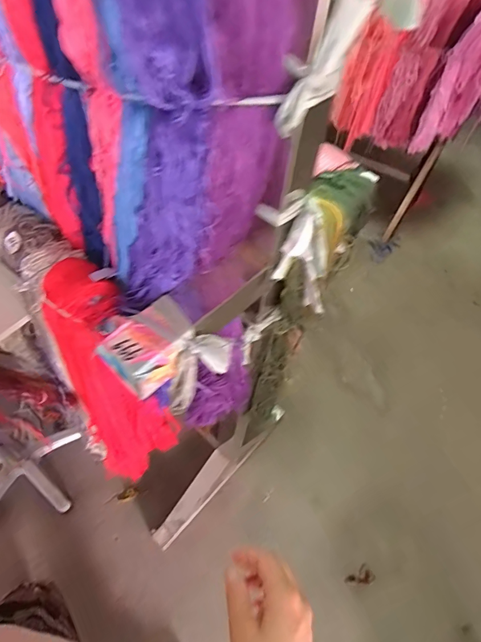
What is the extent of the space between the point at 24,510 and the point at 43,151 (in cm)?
113.9

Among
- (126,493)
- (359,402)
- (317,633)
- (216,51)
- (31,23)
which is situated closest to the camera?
(216,51)

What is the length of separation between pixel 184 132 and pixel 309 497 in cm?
117.7

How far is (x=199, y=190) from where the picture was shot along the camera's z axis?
35.0 centimetres

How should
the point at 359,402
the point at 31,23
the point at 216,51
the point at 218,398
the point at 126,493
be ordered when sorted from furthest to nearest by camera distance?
the point at 359,402, the point at 126,493, the point at 218,398, the point at 31,23, the point at 216,51

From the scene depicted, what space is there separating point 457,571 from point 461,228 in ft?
5.275

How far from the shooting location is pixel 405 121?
1.570 m

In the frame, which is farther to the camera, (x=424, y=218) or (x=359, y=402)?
(x=424, y=218)

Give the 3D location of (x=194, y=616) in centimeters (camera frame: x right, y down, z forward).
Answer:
(-12.5, 80.3, 108.6)

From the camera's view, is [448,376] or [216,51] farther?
[448,376]

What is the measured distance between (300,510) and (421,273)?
122.7cm

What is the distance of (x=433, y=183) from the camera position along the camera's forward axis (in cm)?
223.0

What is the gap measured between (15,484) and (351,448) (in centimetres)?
105.2

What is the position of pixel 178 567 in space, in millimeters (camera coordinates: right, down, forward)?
(-176, 702, 1137)

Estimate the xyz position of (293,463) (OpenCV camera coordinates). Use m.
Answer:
(0.172, 0.460, 1.292)

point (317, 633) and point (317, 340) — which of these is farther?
point (317, 340)

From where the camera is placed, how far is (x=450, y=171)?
2.244 meters

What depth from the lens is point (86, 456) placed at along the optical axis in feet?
4.073

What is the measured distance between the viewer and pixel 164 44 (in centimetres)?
26.0

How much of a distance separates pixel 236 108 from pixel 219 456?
962 millimetres

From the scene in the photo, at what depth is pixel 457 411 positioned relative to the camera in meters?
1.539

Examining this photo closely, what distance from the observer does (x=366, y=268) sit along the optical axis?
179.6 cm

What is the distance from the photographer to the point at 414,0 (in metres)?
0.251
